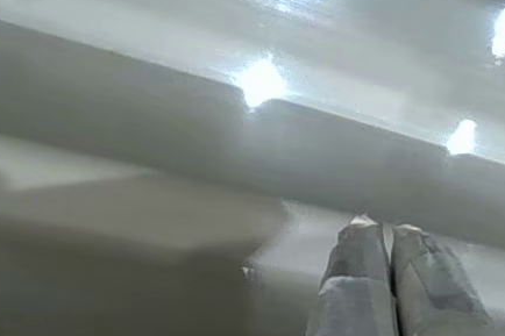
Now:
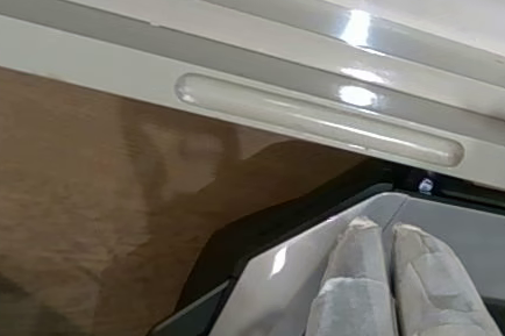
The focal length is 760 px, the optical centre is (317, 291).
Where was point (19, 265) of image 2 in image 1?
out of view
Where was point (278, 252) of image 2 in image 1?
out of view
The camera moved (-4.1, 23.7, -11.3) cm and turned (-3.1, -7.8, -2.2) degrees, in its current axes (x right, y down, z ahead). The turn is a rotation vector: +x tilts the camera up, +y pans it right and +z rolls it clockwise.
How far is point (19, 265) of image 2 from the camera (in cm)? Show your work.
Same point in image 1: out of view, so can't triangulate
Depth by eye ≈ 94.0 cm
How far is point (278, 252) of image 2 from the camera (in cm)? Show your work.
Same point in image 1: out of view, so can't triangulate
Depth by eye ≈ 73.1 cm
